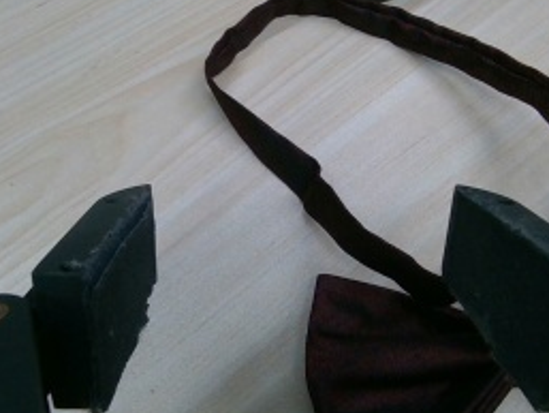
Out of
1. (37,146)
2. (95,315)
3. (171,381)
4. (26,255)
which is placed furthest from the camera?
(37,146)

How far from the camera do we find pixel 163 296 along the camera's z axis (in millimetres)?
152

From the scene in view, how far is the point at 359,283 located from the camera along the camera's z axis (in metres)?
0.15

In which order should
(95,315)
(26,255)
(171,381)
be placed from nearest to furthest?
(95,315)
(171,381)
(26,255)

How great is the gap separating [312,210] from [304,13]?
0.10m

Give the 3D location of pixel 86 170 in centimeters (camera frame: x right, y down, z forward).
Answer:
(-7.2, -1.4, 17.6)

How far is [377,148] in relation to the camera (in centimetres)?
17.6

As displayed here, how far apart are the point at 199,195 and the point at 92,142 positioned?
52mm

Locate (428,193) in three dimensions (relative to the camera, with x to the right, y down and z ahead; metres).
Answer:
(0.054, -0.005, 0.166)

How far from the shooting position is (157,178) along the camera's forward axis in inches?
6.80

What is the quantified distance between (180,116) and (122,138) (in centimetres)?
2.4

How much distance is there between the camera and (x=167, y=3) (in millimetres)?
219

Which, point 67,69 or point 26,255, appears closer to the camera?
point 26,255

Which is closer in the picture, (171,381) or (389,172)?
(171,381)

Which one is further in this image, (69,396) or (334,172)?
(334,172)

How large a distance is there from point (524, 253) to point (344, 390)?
2.98 inches

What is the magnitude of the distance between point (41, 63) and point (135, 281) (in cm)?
16.2

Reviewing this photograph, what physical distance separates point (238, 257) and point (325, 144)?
0.06m

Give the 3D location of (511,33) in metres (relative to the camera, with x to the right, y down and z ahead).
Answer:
(0.103, -0.075, 0.201)

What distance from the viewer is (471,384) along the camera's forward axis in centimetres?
13.3

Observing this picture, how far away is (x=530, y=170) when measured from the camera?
0.17 metres

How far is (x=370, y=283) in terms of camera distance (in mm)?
149

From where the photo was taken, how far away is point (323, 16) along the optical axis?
0.686 ft
